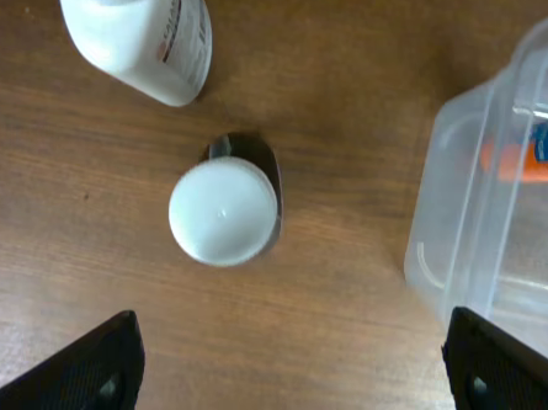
How far past the fingertips, in the pointing direction, is the white bottle at pixel (133, 8) in m? Digits only.
Answer: 0.059
In the left-right direction, how far is the white cap at pixel (224, 200) from the fingers in m? Digits only. Count right as positive.
Answer: -0.019
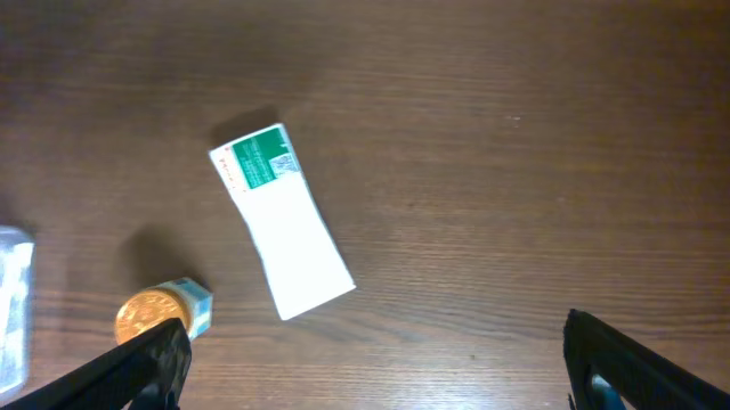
How far past the fingertips, in the pointing direction, is the gold-lidded Tiger Balm jar at pixel (176, 300) in m? Digits only.
Answer: 0.097
In the left-right direction, how far is the gold-lidded Tiger Balm jar at pixel (176, 300) from the fingers in m? Digits only. Count right as positive.
Answer: -0.107
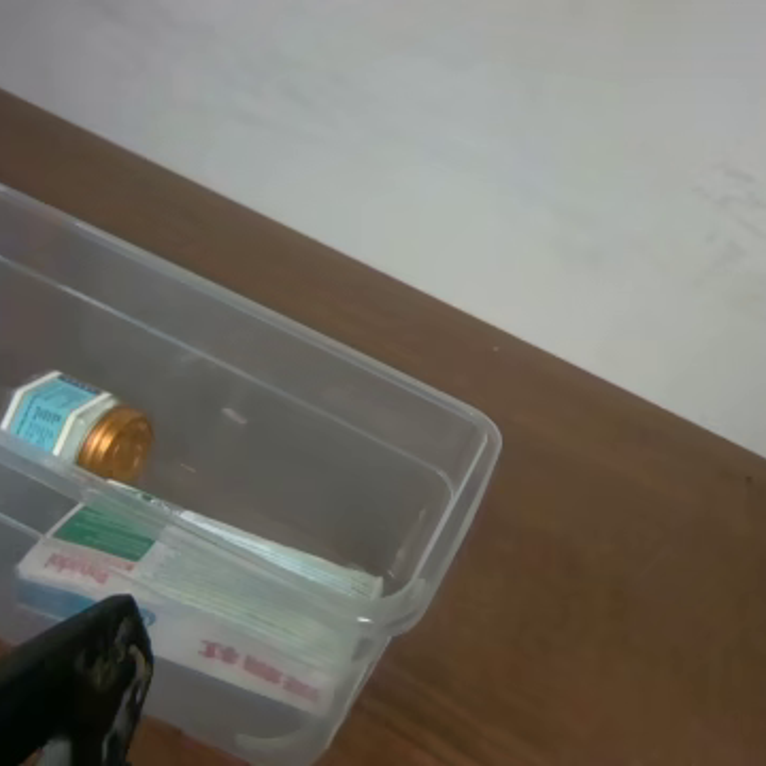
How far past the fingertips, in the pointing direction, is the box at pixel (313, 450) in m? Digits only.
Answer: 0.203
In the left-right direction, how far is the box at pixel (313, 450) from the fingers in m? Digits only. Count right as positive.
Answer: -0.078
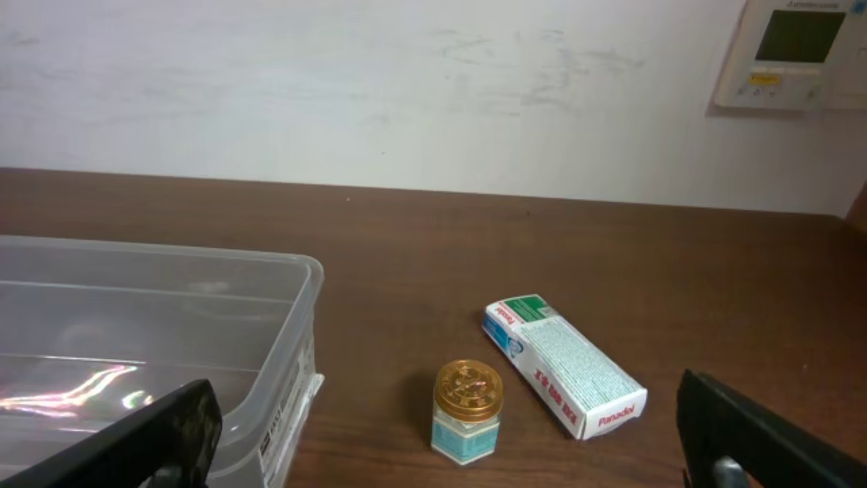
How far past the fingertips, in the pointing direction, is the small gold-lidded jar at pixel (468, 391) in m? Digits only.
Answer: 0.120
In the left-right direction, how far is the small gold-lidded jar at pixel (468, 391) from the fingers in m? Digits only. Count right as positive.
Answer: +0.021
